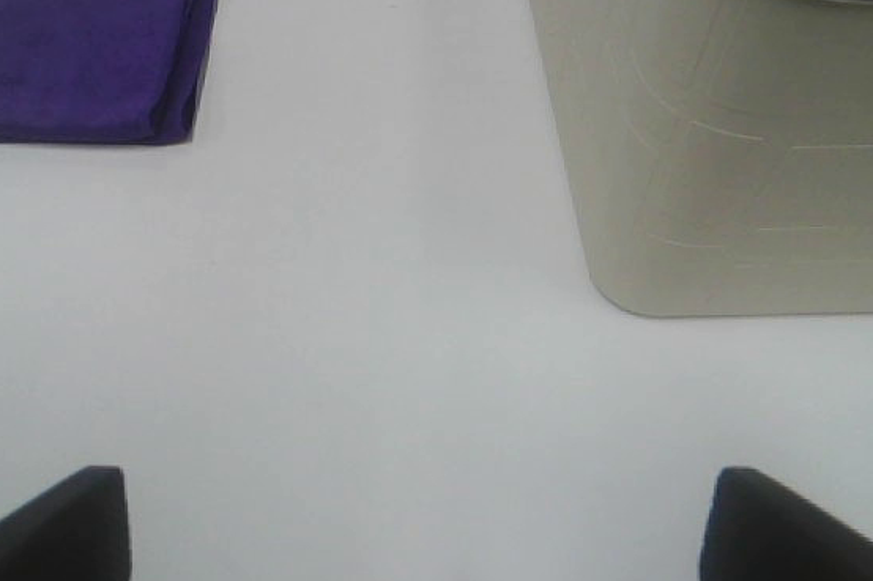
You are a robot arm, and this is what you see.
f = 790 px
> The stacked layers at (200, 51) — depth? No need to be exact. Tell me briefly.
It's about 49cm away.
> You're looking through the wrist camera. How would you move to aim straight at the stacked layers at (200, 51)? No need to be exact. Tell me briefly.
Go 13cm left and 5cm up.
